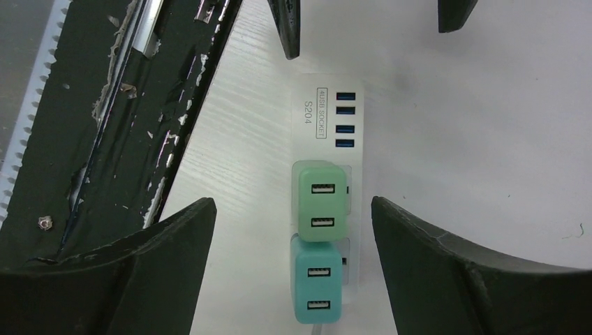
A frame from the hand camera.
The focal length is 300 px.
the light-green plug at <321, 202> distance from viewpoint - 16 cm.
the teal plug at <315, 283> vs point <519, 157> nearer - The teal plug at <315, 283>.
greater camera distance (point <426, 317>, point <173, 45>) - Point <173, 45>.
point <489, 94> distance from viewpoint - 22 cm.
